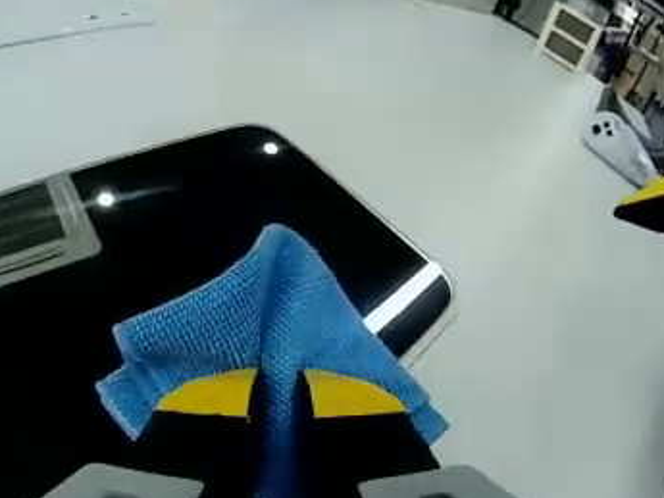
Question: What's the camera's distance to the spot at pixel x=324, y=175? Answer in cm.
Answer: 22.9cm

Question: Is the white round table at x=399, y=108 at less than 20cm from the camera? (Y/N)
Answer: N

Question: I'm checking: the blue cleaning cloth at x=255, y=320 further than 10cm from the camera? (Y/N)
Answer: Y

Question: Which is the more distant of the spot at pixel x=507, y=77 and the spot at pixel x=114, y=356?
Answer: The spot at pixel x=507, y=77

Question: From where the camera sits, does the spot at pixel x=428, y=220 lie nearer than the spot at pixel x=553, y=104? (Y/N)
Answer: Y

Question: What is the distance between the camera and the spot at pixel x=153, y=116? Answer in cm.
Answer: 22.7cm

